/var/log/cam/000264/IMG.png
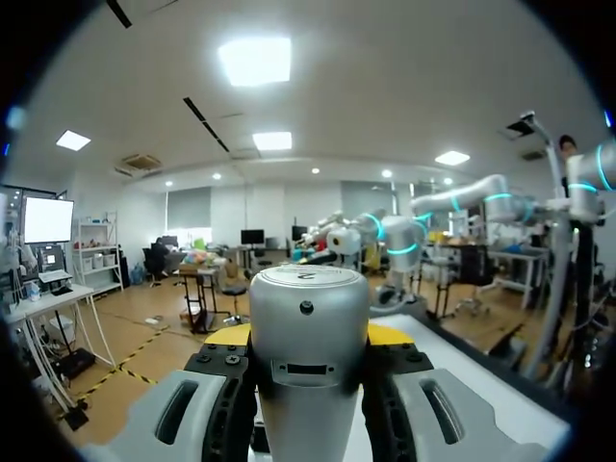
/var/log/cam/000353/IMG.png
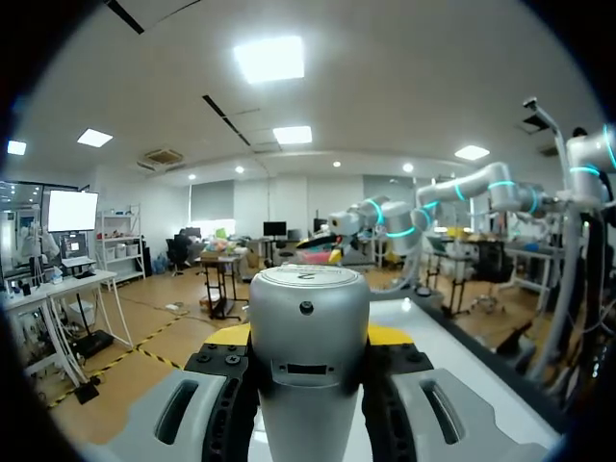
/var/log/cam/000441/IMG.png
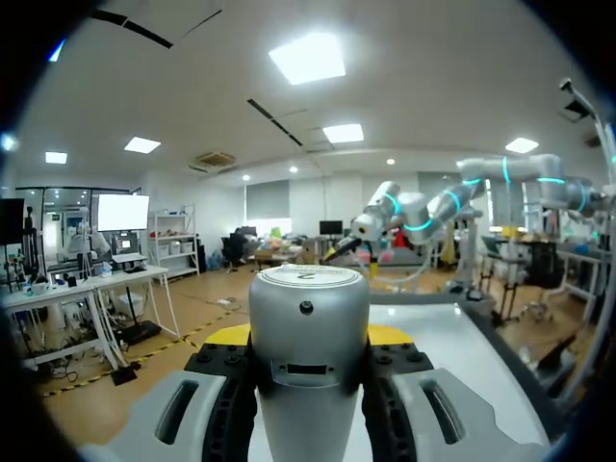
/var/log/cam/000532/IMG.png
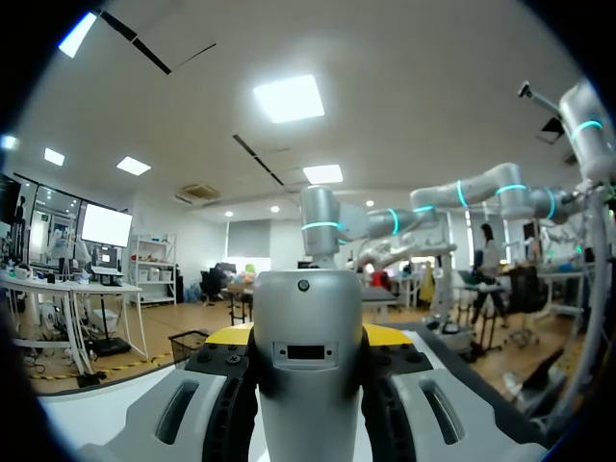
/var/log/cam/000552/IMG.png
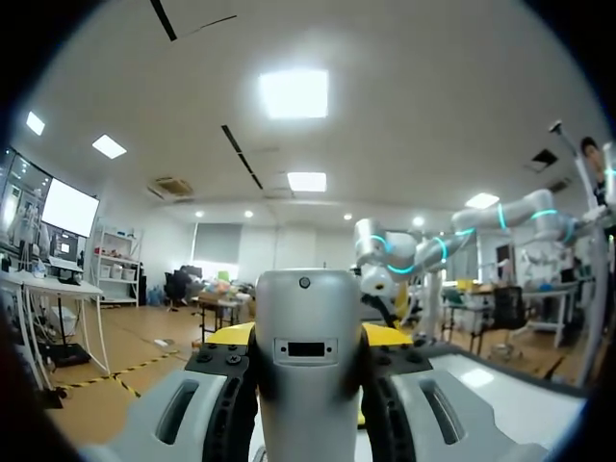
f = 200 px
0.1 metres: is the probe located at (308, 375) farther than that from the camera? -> No.
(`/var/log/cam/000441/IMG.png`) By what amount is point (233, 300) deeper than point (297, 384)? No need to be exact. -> Roughly 2.8 metres.
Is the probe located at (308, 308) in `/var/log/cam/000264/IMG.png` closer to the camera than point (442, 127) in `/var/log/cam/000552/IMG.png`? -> Yes.
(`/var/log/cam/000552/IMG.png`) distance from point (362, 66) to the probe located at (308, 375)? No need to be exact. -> Roughly 1.9 metres.
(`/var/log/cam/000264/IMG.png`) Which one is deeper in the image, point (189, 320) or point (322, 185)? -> Point (322, 185).
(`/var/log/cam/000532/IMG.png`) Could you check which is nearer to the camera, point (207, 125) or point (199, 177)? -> Point (207, 125).
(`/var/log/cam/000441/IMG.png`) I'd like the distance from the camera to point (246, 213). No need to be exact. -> Roughly 6.0 metres.
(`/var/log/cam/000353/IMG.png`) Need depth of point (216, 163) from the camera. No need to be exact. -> Roughly 3.8 metres.
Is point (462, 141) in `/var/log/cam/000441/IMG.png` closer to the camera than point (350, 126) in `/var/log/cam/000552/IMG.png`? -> No.
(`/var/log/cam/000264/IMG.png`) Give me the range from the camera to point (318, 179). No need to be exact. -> Roughly 5.3 metres.
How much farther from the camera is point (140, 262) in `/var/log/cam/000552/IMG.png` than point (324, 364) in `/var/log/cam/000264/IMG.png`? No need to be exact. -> 3.3 metres.
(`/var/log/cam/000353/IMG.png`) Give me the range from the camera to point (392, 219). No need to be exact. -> Roughly 0.6 metres.
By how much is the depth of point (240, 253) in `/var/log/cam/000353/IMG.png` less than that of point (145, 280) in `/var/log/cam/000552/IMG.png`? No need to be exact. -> 1.1 metres.
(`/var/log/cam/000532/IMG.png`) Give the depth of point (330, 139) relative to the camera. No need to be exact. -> Roughly 2.5 metres.
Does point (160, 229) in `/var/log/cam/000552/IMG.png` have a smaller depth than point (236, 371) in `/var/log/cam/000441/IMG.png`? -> No.
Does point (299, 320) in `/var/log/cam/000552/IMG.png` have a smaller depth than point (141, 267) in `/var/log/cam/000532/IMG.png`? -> Yes.
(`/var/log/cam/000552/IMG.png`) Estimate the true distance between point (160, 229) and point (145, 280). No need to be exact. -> Roughly 1.4 metres.
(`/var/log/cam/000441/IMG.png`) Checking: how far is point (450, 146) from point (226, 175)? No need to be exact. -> Roughly 5.2 metres.
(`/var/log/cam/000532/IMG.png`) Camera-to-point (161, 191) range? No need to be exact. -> Roughly 3.6 metres.
